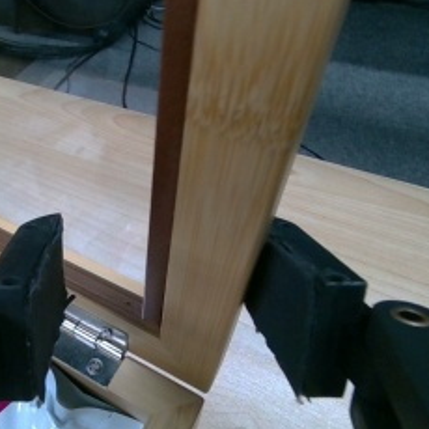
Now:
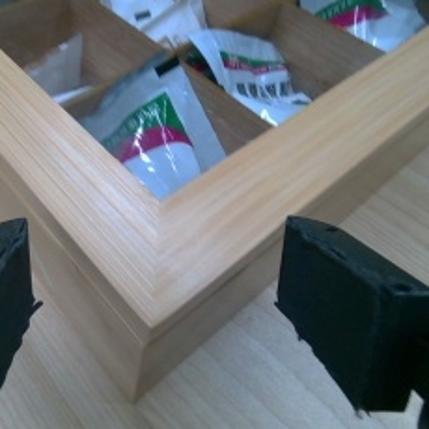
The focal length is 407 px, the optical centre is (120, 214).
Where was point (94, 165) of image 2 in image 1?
out of view
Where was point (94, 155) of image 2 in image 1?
out of view
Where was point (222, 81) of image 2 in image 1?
out of view
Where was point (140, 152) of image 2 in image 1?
out of view
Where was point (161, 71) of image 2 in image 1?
moved
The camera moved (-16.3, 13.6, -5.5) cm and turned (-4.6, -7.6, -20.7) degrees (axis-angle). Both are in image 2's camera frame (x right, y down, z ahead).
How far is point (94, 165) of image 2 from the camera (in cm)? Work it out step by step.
In image 1: out of view, so can't triangulate
Estimated depth ≈ 10.0 cm
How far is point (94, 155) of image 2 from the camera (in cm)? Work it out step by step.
In image 1: out of view, so can't triangulate
Estimated depth ≈ 9.8 cm
